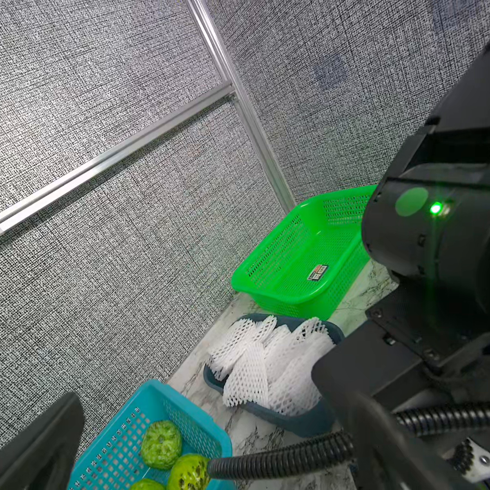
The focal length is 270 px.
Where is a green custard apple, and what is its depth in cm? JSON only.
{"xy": [161, 446], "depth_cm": 43.0}
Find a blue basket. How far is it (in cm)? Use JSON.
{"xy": [109, 466], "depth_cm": 45.2}
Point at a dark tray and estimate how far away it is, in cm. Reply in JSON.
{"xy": [310, 424], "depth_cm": 35.2}
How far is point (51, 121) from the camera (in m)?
0.55
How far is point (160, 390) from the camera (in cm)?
45.9
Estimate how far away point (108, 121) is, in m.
0.62
